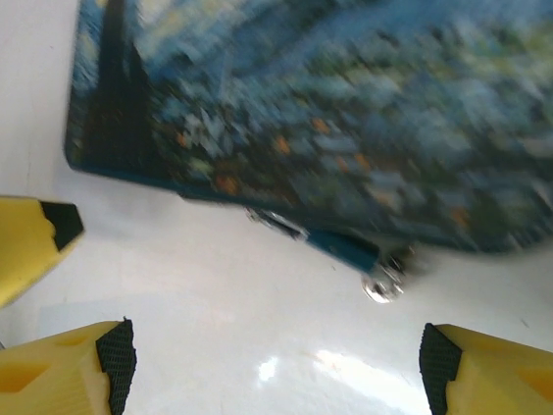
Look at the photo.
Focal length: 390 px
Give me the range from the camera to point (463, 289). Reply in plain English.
Roughly 0.127 m from the viewpoint.
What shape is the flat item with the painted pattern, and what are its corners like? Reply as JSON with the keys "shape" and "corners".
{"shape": "rectangular", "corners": "rounded"}
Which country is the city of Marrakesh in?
Marrakesh is in Morocco.
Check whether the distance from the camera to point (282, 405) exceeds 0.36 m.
Nope
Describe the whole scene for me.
A dark, painterly mat in blues and greens lies on a shiny white surface, with a small dark teal and silvery metal object partly tucked beneath its edge. Yellow gripper parts with black pads reach in from the sides of the view, and bright light reflects off the surface.
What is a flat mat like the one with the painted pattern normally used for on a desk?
It is normally used as a smooth surface for moving a computer mouse on.
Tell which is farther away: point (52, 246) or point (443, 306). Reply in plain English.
Point (52, 246).
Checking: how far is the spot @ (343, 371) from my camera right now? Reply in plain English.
About 0.154 m from the camera.
